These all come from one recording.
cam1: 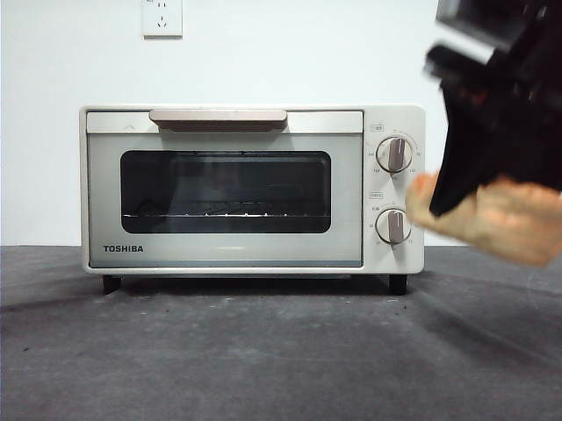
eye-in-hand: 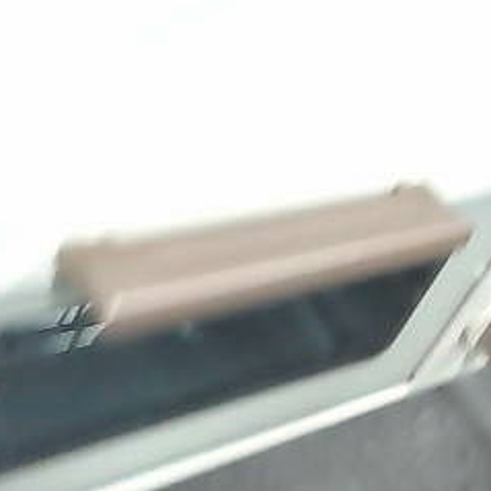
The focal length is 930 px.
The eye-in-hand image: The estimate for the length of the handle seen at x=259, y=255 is 13.5 cm.
